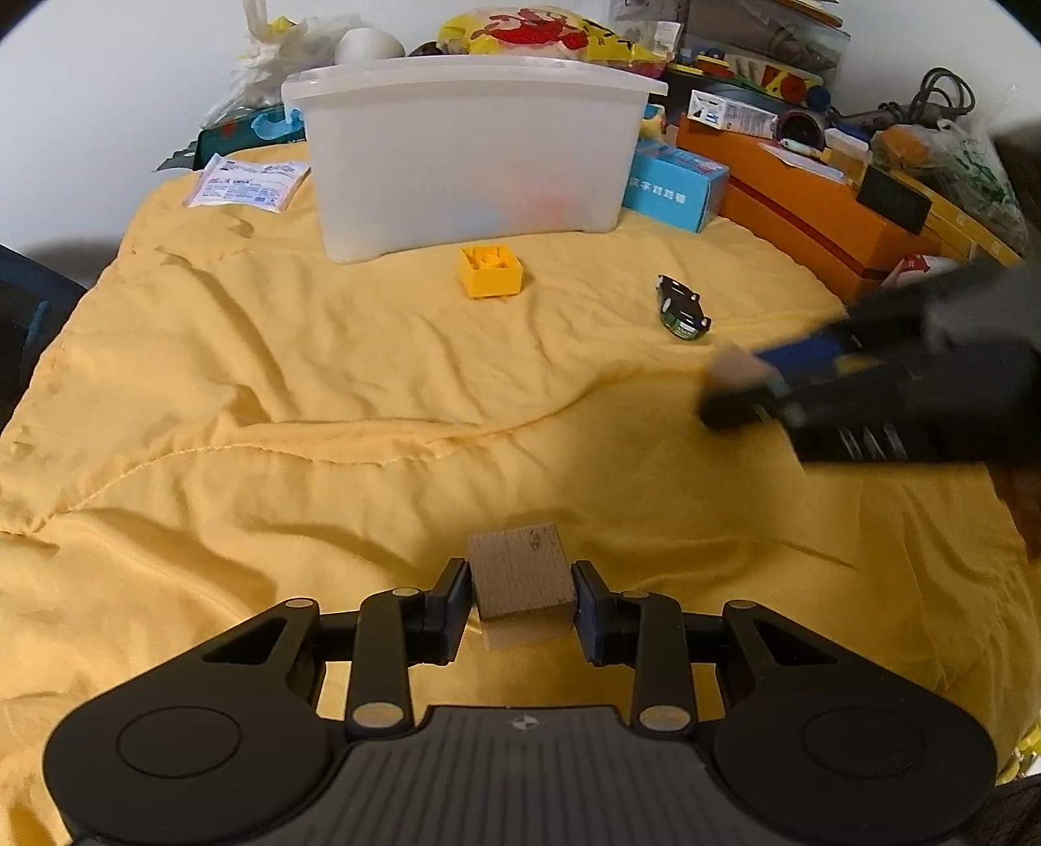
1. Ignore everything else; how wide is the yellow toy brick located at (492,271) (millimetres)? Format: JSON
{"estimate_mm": 38}
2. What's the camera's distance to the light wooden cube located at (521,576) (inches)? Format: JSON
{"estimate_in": 5.5}
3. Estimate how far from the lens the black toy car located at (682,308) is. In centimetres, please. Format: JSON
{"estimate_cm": 27.3}
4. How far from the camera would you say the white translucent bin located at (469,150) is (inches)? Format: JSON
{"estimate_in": 10.9}
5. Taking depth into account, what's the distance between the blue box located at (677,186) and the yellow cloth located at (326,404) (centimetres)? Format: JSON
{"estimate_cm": 37.2}
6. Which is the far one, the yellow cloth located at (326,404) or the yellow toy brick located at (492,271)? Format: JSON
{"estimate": "yellow toy brick"}
